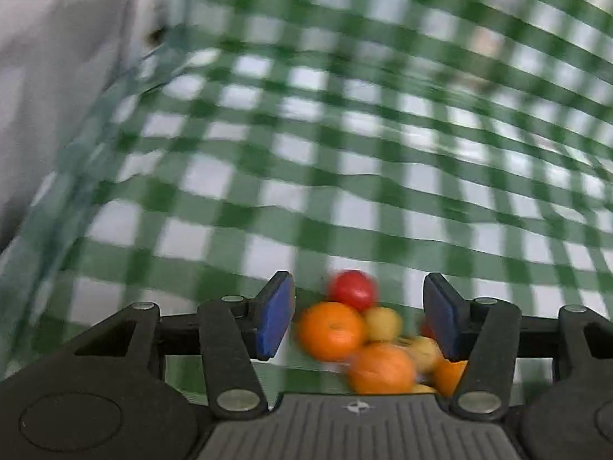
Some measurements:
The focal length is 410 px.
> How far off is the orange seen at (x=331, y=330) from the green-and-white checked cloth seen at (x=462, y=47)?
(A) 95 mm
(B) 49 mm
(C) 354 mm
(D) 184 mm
C
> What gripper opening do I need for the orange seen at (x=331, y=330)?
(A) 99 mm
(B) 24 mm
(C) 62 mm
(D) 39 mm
D
